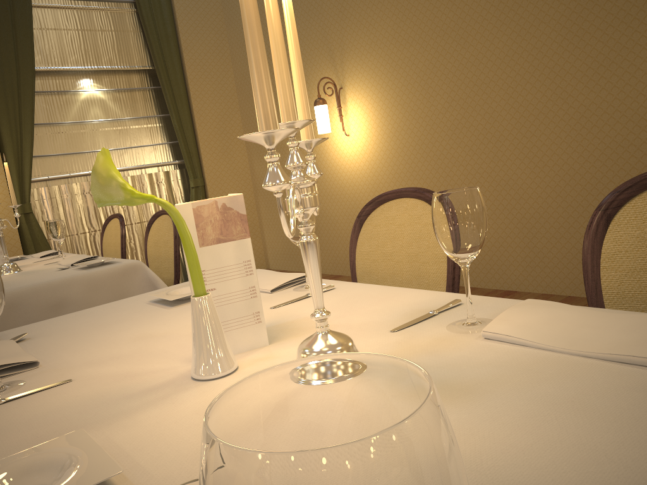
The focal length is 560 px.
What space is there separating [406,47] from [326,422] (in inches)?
170

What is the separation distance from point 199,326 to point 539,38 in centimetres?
324

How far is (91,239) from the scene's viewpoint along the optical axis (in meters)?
5.41

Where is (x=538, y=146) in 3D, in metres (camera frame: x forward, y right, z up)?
(3.55, 1.36, 0.61)

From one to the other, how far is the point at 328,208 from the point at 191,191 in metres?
1.57

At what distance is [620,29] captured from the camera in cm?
304

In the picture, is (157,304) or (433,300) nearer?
(433,300)

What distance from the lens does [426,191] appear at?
1608 millimetres

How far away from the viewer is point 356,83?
4.69 metres

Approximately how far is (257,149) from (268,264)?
4.28ft

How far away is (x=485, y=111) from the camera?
3789mm

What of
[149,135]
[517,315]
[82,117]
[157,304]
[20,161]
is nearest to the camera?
[517,315]

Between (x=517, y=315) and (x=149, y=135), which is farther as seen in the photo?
(x=149, y=135)

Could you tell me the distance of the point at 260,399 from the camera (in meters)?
0.21

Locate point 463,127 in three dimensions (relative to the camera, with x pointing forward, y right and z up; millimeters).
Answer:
(3955, 988, 809)

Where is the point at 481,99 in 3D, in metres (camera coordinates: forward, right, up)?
(3.79, 1.07, 0.97)

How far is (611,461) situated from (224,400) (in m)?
0.45

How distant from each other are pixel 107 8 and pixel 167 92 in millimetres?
933

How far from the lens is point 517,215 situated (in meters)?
3.76

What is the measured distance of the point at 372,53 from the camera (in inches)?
176

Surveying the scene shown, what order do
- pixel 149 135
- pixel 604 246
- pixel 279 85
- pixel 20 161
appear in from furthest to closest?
pixel 149 135 → pixel 20 161 → pixel 604 246 → pixel 279 85

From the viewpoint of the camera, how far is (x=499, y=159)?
3782 millimetres
